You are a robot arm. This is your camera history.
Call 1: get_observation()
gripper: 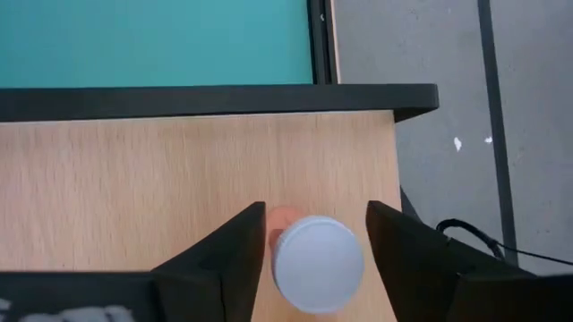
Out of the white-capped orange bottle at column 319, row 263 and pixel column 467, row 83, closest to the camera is the white-capped orange bottle at column 319, row 263.
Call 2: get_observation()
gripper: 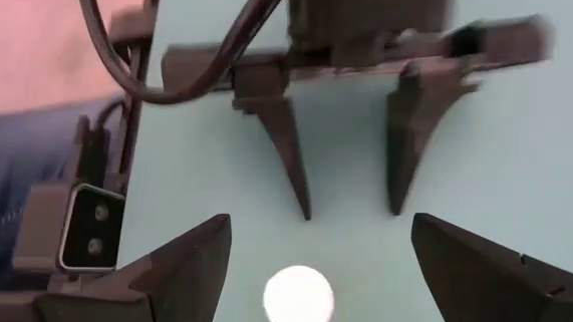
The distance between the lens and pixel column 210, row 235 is 0.09 m.
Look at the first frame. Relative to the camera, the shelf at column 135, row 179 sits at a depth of 0.13 m.
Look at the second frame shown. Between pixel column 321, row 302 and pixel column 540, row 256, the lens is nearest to pixel column 321, row 302.
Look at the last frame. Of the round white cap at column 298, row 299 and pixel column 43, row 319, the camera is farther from the round white cap at column 298, row 299.
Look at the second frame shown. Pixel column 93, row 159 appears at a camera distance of 0.19 m.
